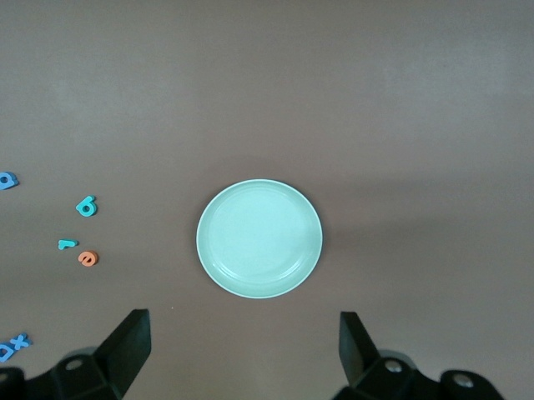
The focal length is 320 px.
Measured across, the green plate located at [259, 238] comes to 0.200 m.
The green plate located at [259, 238] appears at a camera distance of 0.530 m.
